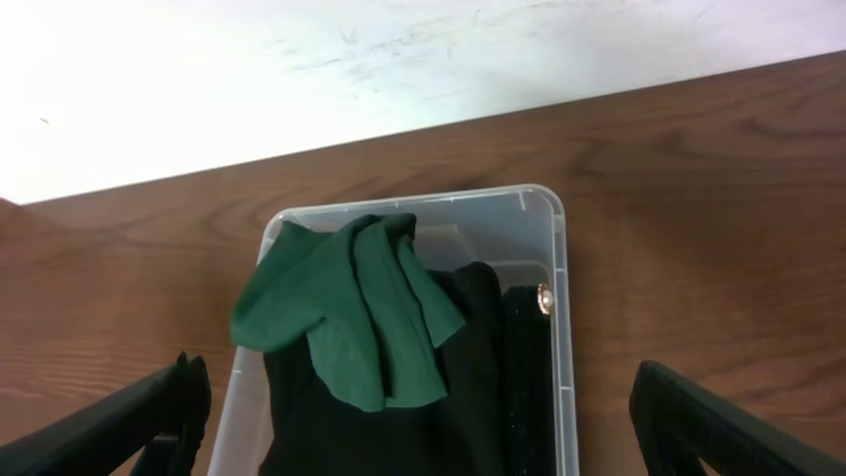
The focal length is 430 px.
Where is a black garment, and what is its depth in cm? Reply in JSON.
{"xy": [439, 438], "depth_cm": 29.6}
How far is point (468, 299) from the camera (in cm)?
31.7
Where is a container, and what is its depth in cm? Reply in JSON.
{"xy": [495, 225], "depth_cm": 40.5}
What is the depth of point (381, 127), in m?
0.579
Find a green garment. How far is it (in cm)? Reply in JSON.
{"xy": [341, 286], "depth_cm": 32.3}
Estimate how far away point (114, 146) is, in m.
0.647
